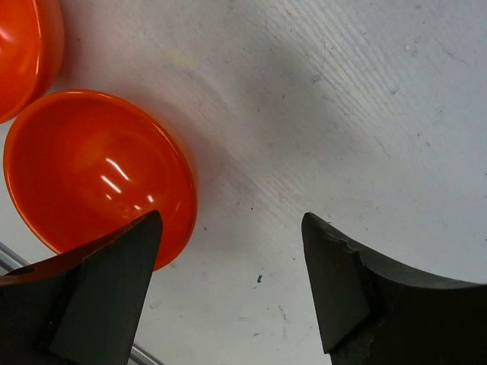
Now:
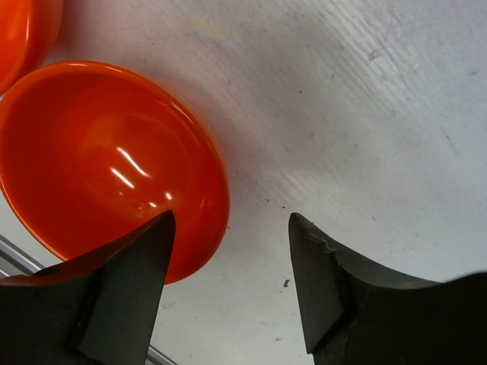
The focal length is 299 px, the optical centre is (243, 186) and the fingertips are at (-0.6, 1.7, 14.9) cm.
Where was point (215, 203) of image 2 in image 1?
[187, 206]
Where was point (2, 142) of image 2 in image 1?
[12, 156]
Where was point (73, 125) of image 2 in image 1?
[70, 141]
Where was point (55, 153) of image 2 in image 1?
[55, 164]
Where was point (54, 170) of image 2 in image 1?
[53, 179]
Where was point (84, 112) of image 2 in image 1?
[80, 130]
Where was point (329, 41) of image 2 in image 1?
[278, 69]
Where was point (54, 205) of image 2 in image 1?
[52, 208]
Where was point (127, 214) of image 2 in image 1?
[115, 215]
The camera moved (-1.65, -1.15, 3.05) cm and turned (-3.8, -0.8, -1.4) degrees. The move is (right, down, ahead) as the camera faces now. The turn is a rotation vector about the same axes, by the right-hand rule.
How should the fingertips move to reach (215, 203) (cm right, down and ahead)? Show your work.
Match in image 1: (187, 206)
Lens distortion: small
With the camera's turn undone = (187, 206) rotated by (3.8, 0.8, 1.4) degrees = (191, 185)
Shift in x = 191 - 215 = -24 px
Pixels from centre = 191 - 243 = -52 px
Depth = (focal length * move right - pixels from centre * move ahead) / shift = (299 * (-1.65) - (-52) * 3.05) / (-24) = (-493.35 - (-158.6)) / (-24) = -334.75 / (-24) = 13.9 cm
Right of the camera = (x - centre x) * depth / focal length = (215 - 243) * 13.9 / 299 = -1.3 cm
Down from the camera = (y - centre y) * depth / focal length = (203 - 186) * 13.9 / 299 = 0.8 cm
Offset = (right, down, depth) - fingertips = (-1.3, 0.8, 13.9) - (-0.6, 1.7, 14.9) = (-0.7, -0.9, -1.0) cm
Would closing now pinch that exact spot? maybe
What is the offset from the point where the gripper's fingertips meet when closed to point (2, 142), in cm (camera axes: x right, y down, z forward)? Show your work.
Match in image 1: (12, 156)
Lens distortion: small
With the camera's turn undone = (12, 156) rotated by (3.8, 0.8, 1.4) degrees = (17, 131)
Shift in x = 17 - 2 = 15 px
Pixels from centre = 17 - 243 = -226 px
Depth = (focal length * move right - pixels from centre * move ahead) / shift = (299 * (-1.65) - (-226) * 3.05) / 15 = (-493.35 - (-689.3)) / 15 = 195.95 / 15 = 13.1 cm
Right of the camera: about -10.7 cm
Down from the camera: about -2.0 cm
Offset = (right, down, depth) - fingertips = (-10.7, -2.0, 13.1) - (-0.6, 1.7, 14.9) = (-10.1, -3.7, -1.8) cm
Would closing now pinch that exact spot? no
